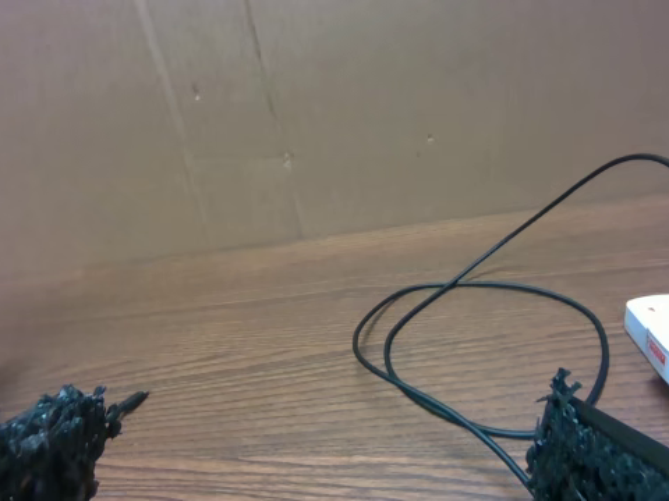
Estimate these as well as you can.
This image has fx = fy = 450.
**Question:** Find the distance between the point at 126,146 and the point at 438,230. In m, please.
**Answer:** 0.454 m.

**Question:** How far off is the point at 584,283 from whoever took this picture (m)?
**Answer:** 0.429 m.

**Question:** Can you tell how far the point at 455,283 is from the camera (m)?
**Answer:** 0.472 m.

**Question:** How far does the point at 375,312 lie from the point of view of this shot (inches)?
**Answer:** 17.9 in.

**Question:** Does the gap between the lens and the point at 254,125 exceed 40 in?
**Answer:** No.

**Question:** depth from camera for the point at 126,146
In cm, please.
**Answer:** 64.0 cm.

